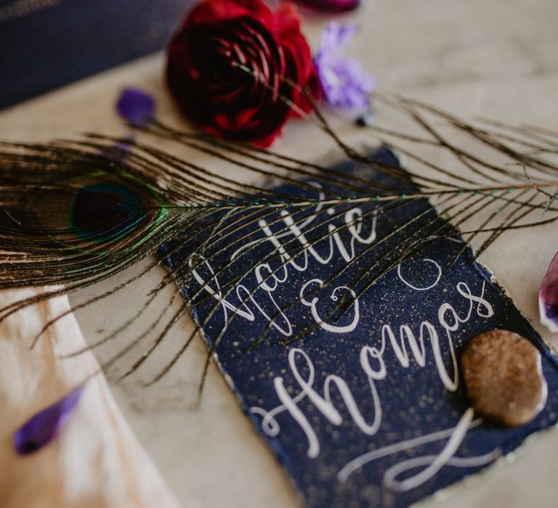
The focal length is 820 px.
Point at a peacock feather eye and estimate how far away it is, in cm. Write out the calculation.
Location: (106, 212)
Endpoints: (70, 217), (144, 206)
Apparent size = sqrt((144 - 70)**2 + (217 - 206)**2) = 75 px
Physical size ~ 2.3 cm
Depth = focal length * physical size / apparent size = 820 * 2.3 / 75 = 25.1 cm
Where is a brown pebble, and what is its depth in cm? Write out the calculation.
Location: (504, 377)
Endpoints: (483, 333), (524, 423)
Apparent size = sqrt((524 - 483)**2 + (423 - 333)**2) = 99 px
Physical size ~ 2.7 cm
Depth = focal length * physical size / apparent size = 820 * 2.7 / 99 = 22.4 cm
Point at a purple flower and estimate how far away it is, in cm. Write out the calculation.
Location: (341, 69)
Endpoints: (328, 23), (353, 107)
Apparent size = sqrt((353 - 328)**2 + (107 - 23)**2) = 88 px
Physical size ~ 3.1 cm
Depth = focal length * physical size / apparent size = 820 * 3.1 / 88 = 28.9 cm
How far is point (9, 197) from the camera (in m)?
0.255
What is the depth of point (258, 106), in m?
0.268
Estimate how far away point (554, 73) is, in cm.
30.9
